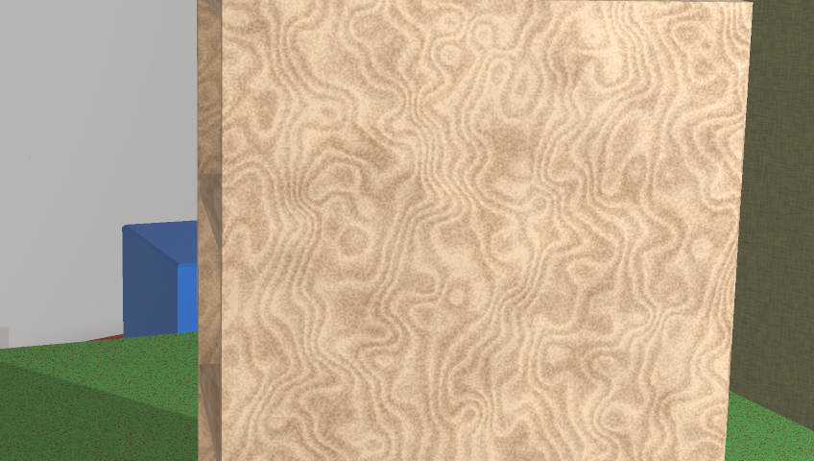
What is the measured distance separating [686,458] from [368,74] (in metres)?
0.319

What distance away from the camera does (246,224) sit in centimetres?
100.8

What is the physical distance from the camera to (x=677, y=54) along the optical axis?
3.390ft

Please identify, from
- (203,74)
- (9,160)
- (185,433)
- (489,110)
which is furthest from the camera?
(9,160)

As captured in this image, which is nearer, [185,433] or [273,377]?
[273,377]

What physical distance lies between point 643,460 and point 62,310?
3556mm

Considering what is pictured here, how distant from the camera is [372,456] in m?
1.050

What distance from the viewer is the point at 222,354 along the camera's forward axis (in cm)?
102.1

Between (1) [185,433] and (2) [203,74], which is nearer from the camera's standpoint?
(2) [203,74]

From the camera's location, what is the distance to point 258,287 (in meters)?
1.016

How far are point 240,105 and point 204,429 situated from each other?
1.154 ft

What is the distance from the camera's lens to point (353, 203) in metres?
1.016

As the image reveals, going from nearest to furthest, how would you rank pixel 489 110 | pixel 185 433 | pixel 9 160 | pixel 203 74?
pixel 489 110 → pixel 203 74 → pixel 185 433 → pixel 9 160

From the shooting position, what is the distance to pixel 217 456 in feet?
3.538

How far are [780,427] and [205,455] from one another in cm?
62.2

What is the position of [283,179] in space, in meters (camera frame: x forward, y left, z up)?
(1.006, 0.072, 0.030)

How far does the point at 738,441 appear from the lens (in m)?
1.593

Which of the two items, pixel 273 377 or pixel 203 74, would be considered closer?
pixel 273 377

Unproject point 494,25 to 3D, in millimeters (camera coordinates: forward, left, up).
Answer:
(1010, -51, 120)

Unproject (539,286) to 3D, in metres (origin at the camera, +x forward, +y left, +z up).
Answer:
(1.047, -0.081, -0.034)

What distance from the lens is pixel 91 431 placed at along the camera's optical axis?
157.8cm

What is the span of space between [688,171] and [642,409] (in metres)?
0.152

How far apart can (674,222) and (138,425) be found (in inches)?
27.79
